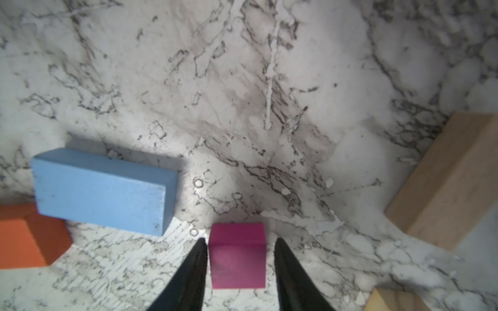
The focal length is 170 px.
Side to side, the width of the magenta cube is about 29 mm.
In this image, the depth of the magenta cube is roughly 89 mm.
